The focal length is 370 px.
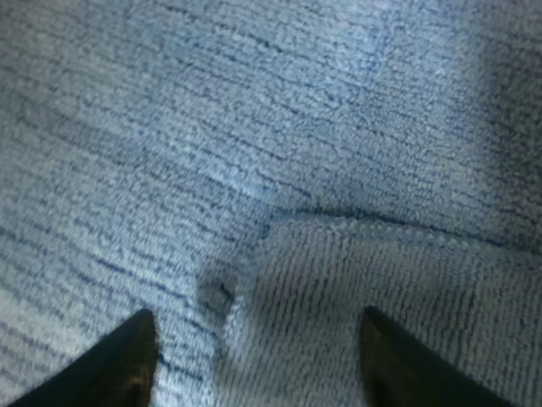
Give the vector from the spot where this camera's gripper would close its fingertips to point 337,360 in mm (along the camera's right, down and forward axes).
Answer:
(23, 9, 7)

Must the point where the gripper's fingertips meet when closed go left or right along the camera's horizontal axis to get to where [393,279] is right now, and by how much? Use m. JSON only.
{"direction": "right", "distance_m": 0.038}

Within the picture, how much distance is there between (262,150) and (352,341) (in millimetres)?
61

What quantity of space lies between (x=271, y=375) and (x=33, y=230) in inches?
3.60

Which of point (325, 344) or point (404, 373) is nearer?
point (404, 373)

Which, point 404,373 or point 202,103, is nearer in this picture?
point 404,373

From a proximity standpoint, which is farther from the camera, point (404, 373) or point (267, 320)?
point (267, 320)

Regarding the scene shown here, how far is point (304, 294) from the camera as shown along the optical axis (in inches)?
4.09

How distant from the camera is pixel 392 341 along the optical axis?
76 mm

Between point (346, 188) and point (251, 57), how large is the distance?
0.050m

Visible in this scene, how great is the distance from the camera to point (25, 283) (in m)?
0.121

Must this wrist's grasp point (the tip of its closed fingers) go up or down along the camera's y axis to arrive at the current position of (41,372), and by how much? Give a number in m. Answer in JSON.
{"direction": "down", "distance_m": 0.023}

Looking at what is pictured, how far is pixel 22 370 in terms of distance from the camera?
0.121 metres

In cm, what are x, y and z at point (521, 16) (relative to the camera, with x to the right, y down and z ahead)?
(6.9, -5.2, 10.3)

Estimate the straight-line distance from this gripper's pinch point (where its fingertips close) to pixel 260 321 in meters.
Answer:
0.011

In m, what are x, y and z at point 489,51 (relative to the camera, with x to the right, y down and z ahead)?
(0.061, -0.042, 0.104)

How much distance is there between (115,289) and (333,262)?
71mm

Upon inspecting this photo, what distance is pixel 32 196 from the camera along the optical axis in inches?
4.71

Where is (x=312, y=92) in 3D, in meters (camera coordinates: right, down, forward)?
(0.012, -0.034, 0.111)

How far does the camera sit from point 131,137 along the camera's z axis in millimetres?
117

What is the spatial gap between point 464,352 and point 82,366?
9.1 cm

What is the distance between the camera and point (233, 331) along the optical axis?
0.108 metres

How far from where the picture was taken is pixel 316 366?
0.102 meters

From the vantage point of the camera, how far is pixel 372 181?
0.356 feet

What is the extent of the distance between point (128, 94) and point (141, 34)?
0.065ft
